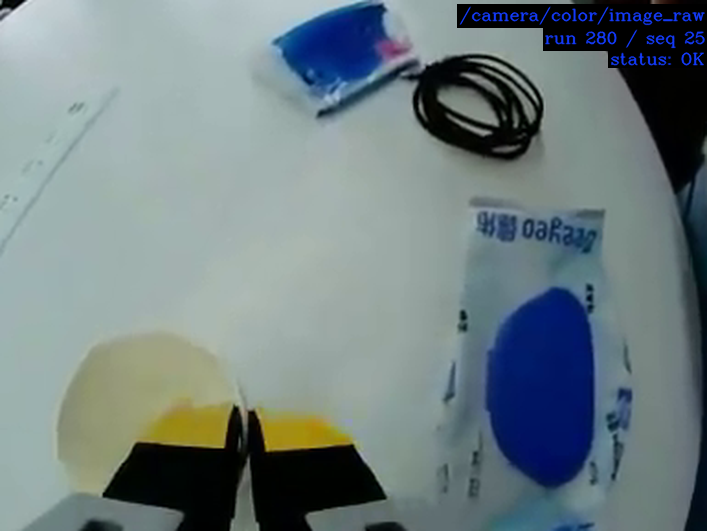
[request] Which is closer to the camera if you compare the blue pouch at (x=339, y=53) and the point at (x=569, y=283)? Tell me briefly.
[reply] Going with the point at (x=569, y=283).
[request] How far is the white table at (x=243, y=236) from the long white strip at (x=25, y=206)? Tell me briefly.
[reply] Straight line: 221 millimeters.
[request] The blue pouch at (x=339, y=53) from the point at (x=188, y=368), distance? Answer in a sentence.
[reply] It's about 299 millimeters.
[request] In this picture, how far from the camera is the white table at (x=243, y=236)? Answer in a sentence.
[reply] That's 244 millimeters.
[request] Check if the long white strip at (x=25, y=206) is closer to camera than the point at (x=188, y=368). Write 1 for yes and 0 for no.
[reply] 0
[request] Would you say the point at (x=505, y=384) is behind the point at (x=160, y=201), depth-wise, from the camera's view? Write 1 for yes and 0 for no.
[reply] 0
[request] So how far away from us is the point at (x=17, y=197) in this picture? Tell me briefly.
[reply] Somewhere near 259 millimeters.
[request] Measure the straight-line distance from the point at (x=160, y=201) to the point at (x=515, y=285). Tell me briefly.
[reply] Around 249 millimeters.
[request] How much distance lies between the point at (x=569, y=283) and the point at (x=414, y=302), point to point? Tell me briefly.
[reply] Just about 109 millimeters.
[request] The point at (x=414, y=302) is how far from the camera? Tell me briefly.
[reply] About 225 millimeters from the camera.
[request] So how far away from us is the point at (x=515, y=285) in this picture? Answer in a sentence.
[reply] It's about 229 millimeters away.
